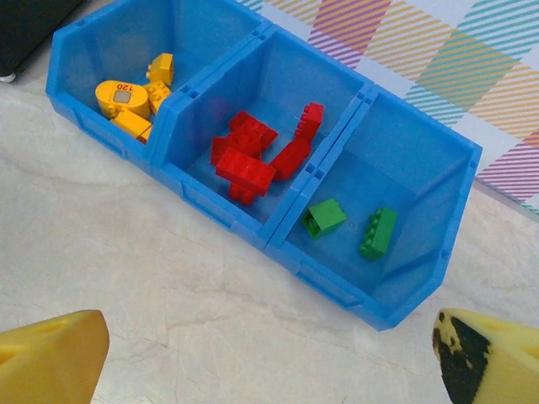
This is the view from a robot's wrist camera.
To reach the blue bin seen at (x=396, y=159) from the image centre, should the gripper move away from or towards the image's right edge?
towards
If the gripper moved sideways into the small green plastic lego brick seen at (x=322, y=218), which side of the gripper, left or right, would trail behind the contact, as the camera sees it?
left
